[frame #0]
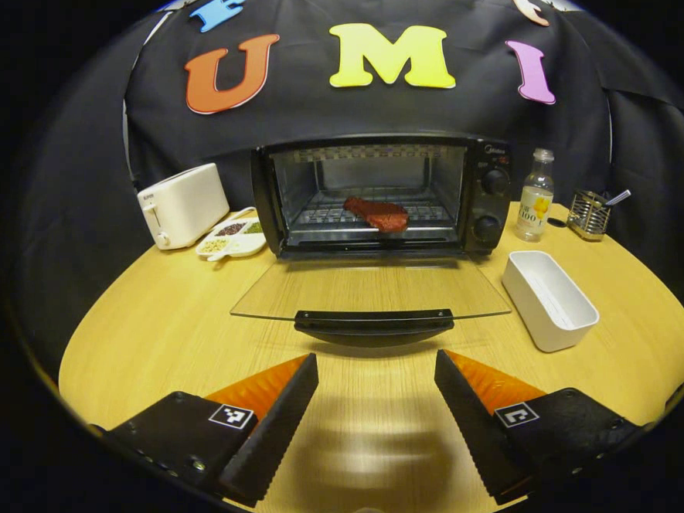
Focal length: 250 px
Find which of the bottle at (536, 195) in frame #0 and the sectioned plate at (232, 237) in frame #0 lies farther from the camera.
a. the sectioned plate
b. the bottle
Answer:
a.
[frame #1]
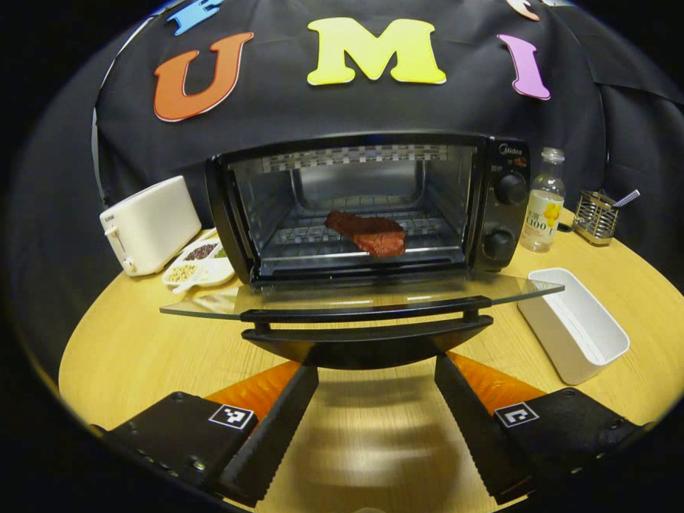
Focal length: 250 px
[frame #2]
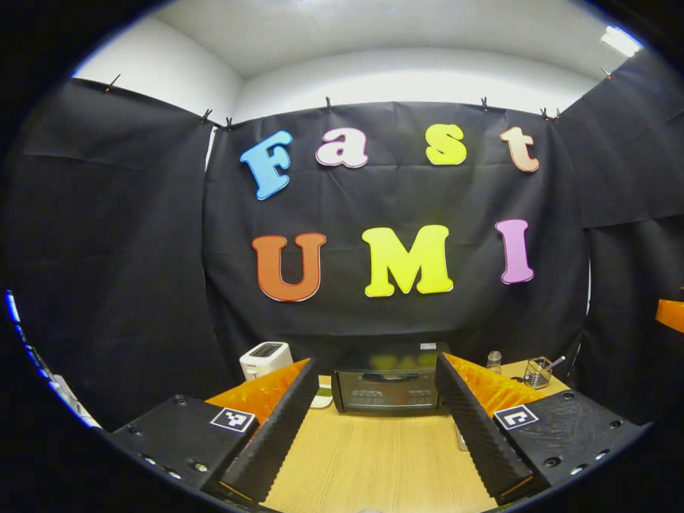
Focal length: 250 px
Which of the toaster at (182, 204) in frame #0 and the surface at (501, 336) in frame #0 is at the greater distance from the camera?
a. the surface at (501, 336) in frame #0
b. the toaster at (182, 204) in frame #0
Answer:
b.
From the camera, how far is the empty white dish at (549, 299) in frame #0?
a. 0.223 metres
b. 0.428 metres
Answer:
a.
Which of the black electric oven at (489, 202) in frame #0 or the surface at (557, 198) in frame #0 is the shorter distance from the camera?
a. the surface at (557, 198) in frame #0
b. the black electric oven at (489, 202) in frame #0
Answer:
b.
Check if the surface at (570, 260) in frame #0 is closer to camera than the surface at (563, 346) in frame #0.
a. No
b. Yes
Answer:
a.
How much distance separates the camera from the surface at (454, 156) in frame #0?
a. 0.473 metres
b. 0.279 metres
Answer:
b.
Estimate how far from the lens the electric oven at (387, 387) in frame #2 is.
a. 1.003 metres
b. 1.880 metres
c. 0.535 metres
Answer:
c.
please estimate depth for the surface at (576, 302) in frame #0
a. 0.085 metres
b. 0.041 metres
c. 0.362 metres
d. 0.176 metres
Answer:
d.
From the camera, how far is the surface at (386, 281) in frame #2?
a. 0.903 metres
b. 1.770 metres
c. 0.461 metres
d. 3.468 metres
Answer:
a.
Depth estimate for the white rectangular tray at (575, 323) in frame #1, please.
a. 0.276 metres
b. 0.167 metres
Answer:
b.
